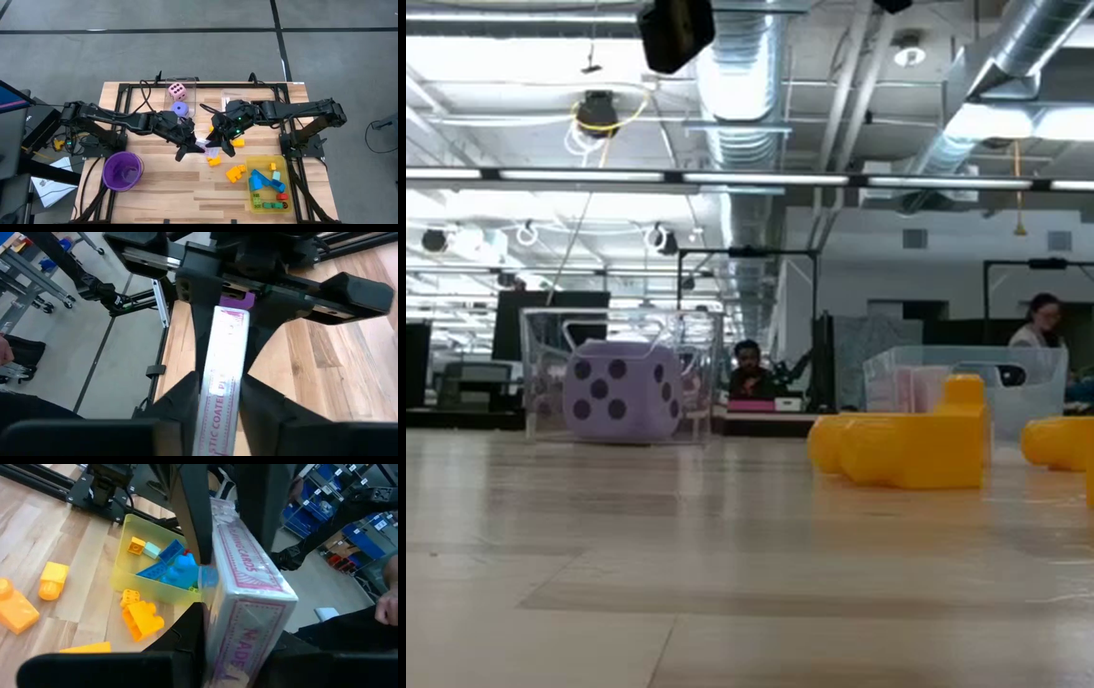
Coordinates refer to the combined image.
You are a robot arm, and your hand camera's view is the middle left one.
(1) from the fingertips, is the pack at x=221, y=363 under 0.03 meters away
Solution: Yes
